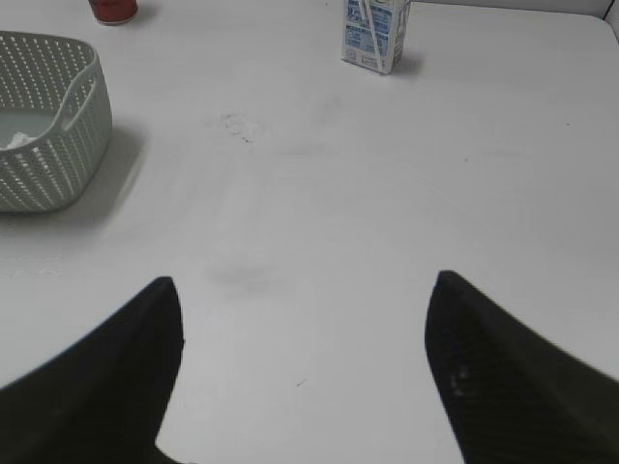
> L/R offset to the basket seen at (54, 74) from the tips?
Approximately 0.234 m to the left.
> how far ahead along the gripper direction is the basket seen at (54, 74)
0.378 m or so.
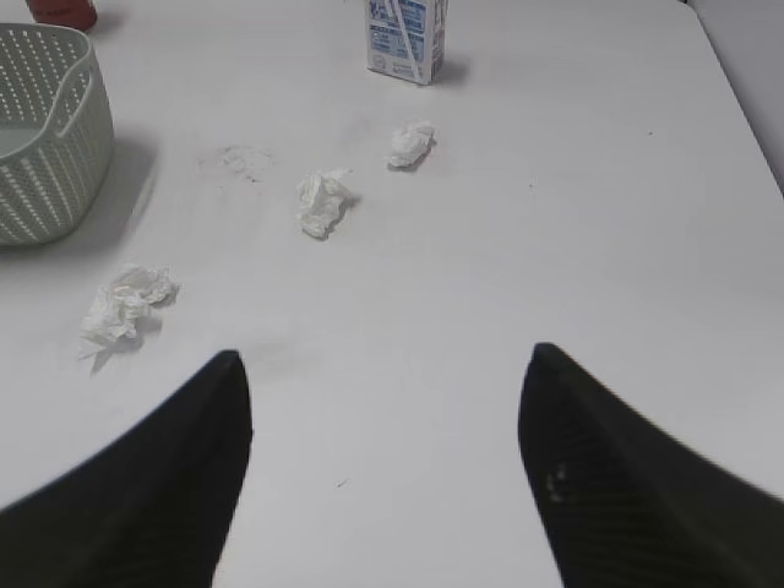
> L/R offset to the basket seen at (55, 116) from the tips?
Approximately 0.192 m to the left.
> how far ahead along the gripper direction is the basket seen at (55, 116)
0.271 m or so.
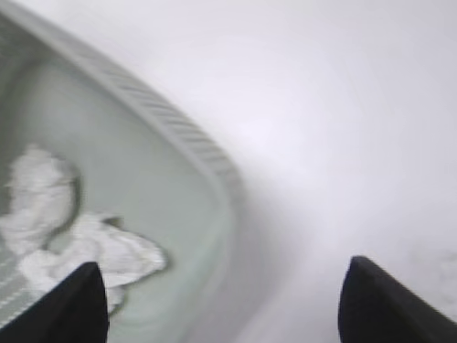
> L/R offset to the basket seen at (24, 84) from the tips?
Approximately 0.137 m to the left.
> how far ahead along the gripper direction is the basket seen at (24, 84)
0.229 m or so.
